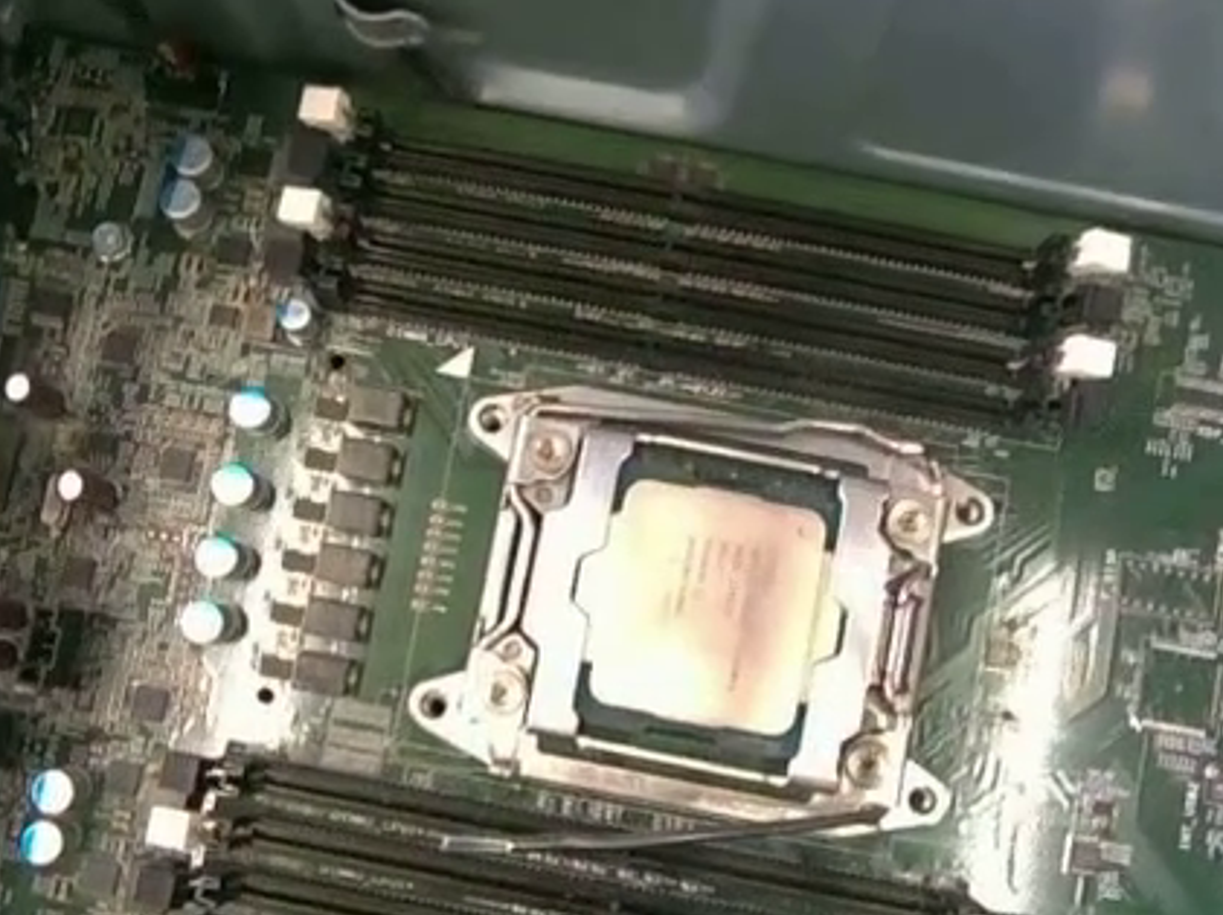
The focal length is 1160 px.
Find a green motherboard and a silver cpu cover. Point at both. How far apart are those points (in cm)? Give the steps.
Green motherboard: pixel (1122, 893), depth ≈ 21.6 cm
Silver cpu cover: pixel (710, 591), depth ≈ 21.4 cm
Offset across the image ≈ 9.7 cm
Depth offset = 21.6 − 21.4 = 0.2 cm
Total distance = √(offset across the image² + depth offset²) = √(9.7² + 0.2²) = 9.7 cm
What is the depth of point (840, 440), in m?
0.223
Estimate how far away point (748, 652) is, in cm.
21.2
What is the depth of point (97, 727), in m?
0.219
